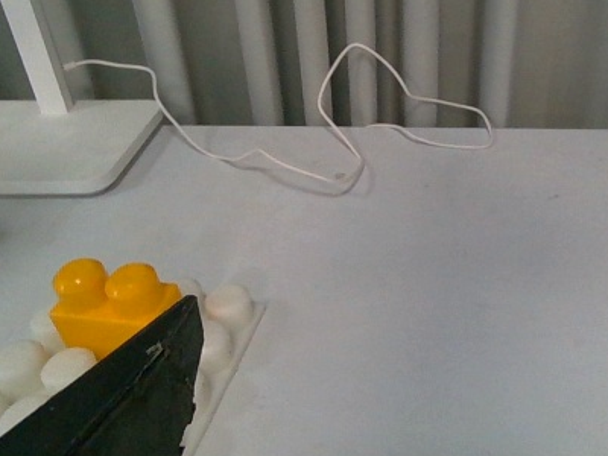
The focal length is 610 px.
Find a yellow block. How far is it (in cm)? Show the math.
Position in the image: (102, 312)
Edges: (58, 332), (144, 264)
Apparent size = √((144 - 58)² + (332 - 264)²) = 110 px
True size ≈ 5.8 cm
Depth = focal length × true size / apparent size = 610 × 5.8 / 110 = 32.2 cm
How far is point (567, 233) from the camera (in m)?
0.446
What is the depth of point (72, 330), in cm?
31.0
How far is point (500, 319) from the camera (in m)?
0.370
